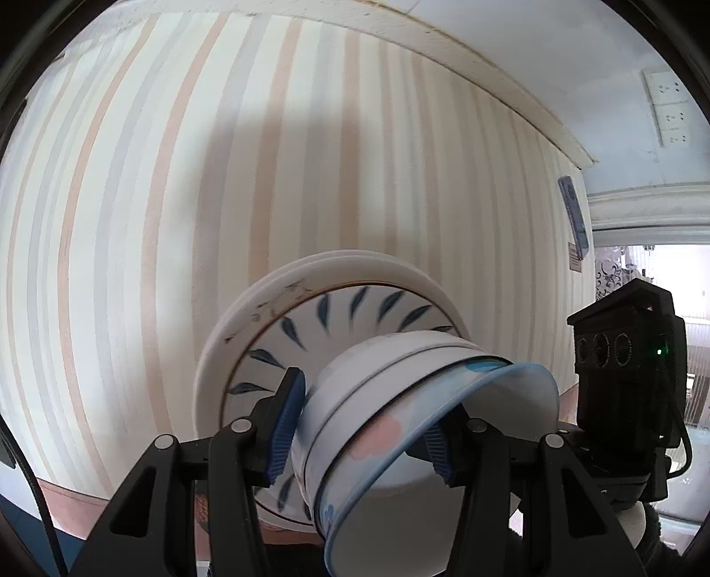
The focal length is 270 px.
What's the distance to pixel (x=199, y=148) from the camera position in m? -> 0.14 metres
How much depth separates pixel (x=496, y=89) from pixel (x=554, y=167) in m? -> 0.09 metres
How far back from the lens is pixel (x=420, y=104) in m? -> 0.22 metres
how far between pixel (x=554, y=167) and pixel (x=420, y=104)
I need it in m. -> 0.31 metres
What is the true 3D distance from pixel (x=251, y=264) to pixel (x=496, y=89) in m? -> 0.39 metres
How far does pixel (x=399, y=119) lie from the point of view of this shot in m? -> 0.21 metres
Which one is closer to the lens, pixel (x=323, y=275) or pixel (x=251, y=264), in this image? -> Pixel (x=323, y=275)
